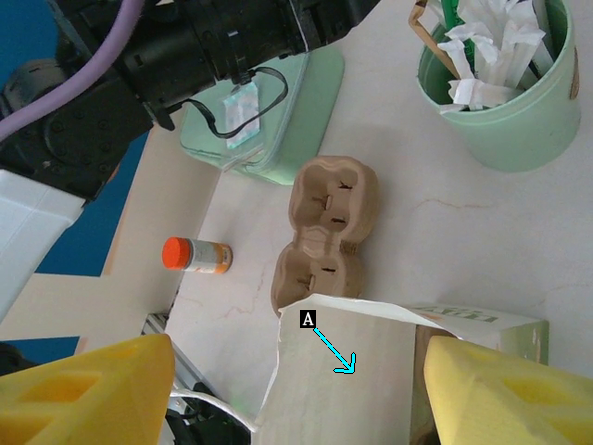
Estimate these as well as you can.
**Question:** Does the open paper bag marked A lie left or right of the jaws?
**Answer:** right

